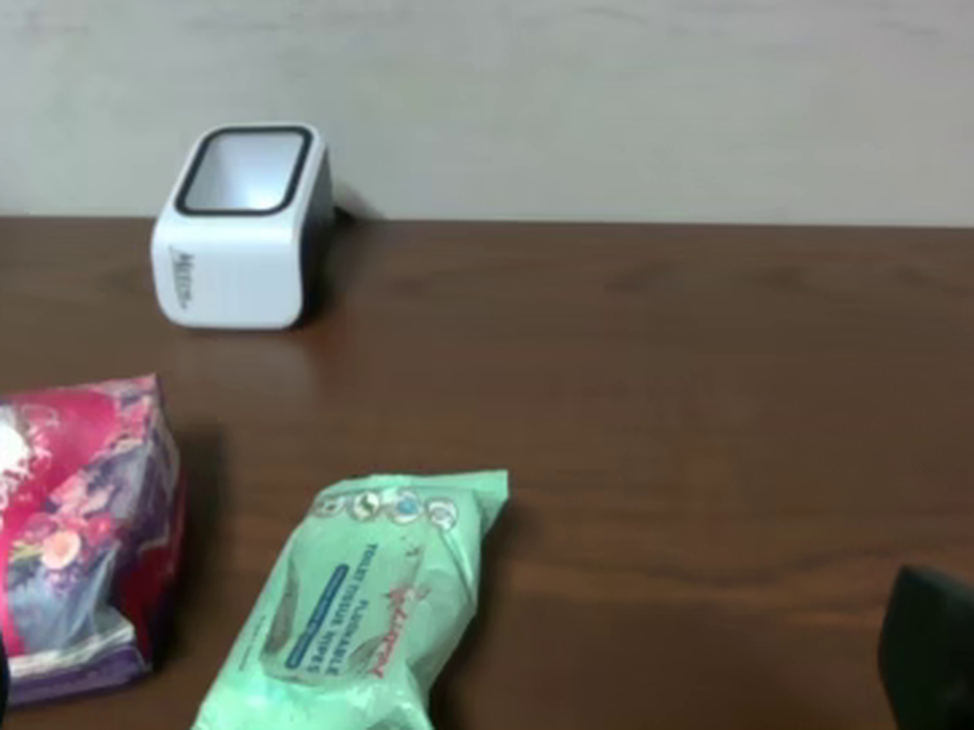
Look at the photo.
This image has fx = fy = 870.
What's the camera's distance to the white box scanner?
48.3 centimetres.

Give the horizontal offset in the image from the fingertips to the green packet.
Left by 2.0 centimetres.

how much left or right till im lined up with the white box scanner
Left by 9.9 centimetres.

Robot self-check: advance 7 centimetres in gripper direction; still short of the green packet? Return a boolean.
True

